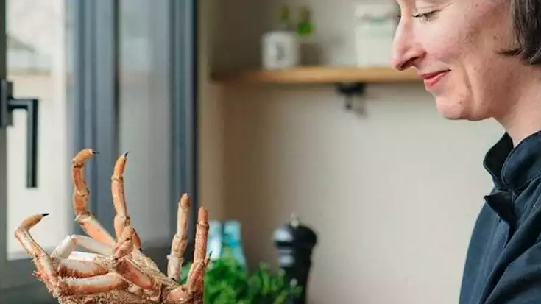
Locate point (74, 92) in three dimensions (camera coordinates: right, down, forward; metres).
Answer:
(-0.39, -0.12, 2.61)

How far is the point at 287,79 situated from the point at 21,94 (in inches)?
33.4

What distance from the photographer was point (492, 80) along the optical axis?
1355 millimetres

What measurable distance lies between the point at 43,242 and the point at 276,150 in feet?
3.00

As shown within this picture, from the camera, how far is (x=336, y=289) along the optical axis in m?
3.18

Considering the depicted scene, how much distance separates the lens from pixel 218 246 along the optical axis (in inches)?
110

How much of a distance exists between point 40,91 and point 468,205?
3.78 feet

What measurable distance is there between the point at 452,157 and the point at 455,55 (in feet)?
5.89

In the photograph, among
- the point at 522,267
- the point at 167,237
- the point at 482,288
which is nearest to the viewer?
the point at 522,267

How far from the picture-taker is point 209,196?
3.15 m

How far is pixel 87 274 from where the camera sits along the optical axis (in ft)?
4.32

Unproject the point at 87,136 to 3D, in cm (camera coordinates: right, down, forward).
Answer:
(-36, -3, 263)

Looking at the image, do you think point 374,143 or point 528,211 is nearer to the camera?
point 528,211

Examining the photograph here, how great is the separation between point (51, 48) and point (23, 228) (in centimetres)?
122

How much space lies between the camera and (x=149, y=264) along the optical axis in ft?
4.54

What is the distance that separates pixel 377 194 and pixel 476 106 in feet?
5.89

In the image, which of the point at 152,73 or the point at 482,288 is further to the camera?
the point at 152,73

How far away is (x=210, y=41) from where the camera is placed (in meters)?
3.16

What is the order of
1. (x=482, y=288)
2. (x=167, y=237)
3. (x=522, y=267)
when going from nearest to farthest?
1. (x=522, y=267)
2. (x=482, y=288)
3. (x=167, y=237)

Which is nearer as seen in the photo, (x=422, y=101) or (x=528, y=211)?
(x=528, y=211)

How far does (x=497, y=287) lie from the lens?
1216 millimetres

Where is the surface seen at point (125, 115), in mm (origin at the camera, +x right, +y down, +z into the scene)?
(-305, -77, 2770)

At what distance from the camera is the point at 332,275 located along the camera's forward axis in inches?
125
